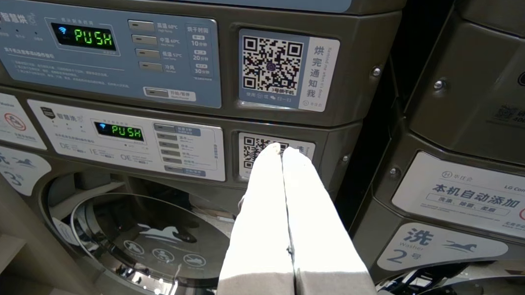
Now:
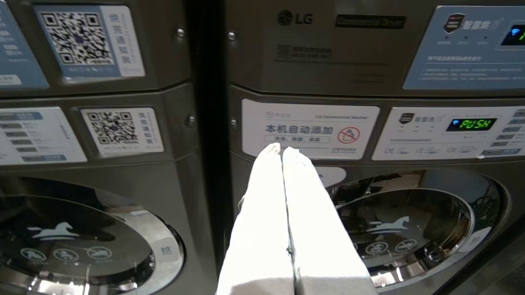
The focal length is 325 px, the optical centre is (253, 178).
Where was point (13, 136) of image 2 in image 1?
[165, 146]
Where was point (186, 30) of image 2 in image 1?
[382, 70]
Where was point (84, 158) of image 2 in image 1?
[222, 178]
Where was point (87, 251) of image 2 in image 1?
[184, 256]
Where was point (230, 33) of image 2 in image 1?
[439, 82]
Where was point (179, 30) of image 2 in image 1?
[376, 69]
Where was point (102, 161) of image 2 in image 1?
[238, 183]
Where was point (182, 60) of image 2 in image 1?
[365, 100]
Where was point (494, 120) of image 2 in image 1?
out of view
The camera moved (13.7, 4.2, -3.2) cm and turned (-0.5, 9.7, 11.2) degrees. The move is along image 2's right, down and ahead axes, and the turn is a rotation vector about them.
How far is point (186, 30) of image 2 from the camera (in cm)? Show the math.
In image 1: (382, 70)
Lens distortion: small
With the camera's turn undone = (382, 70) rotated by (0.5, -9.7, -11.2) degrees = (300, 55)
Shift in x = 300 - 186 = 114 px
Pixels from centre = 300 - 253 = 47 px
Depth = (focal length · move right - pixels from centre · move ahead) / shift = (325 · 13.7 - 47 · (-3.2)) / 114 = (4452.5 - (-150.4)) / 114 = 4602.9 / 114 = 40.4 cm
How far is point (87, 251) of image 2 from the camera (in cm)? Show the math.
In image 1: (184, 256)
Lens distortion: small
With the camera's turn undone = (184, 256) rotated by (0.5, -9.7, -11.2) degrees = (142, 275)
Shift in x = 142 - 87 = 55 px
Pixels from centre = 142 - 253 = -111 px
Depth = (focal length · move right - pixels from centre · move ahead) / shift = (325 · 13.7 - (-111) · (-3.2)) / 55 = (4452.5 - 355.2) / 55 = 4097.3 / 55 = 74.5 cm
